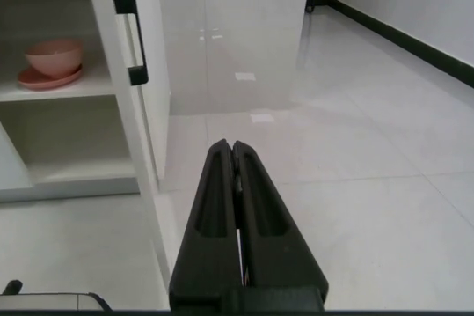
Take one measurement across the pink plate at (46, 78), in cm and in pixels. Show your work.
True size ≈ 15.3 cm
Endpoints: (18, 79), (78, 77)
Size in the image = √((78 − 18)² + (79 − 77)²) = 60 px
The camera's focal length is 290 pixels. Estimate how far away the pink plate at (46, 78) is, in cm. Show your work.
Distance = focal length × true size ÷ size in the image = 290 × 15.3 ÷ 60 = 74.0 cm
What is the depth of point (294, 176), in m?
1.002
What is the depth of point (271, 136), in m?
1.156
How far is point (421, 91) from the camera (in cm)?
136.8
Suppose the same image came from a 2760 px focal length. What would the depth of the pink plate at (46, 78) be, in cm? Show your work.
Distance = focal length × true size ÷ size in the image = 2760 × 15.3 ÷ 60 = 703.8 cm
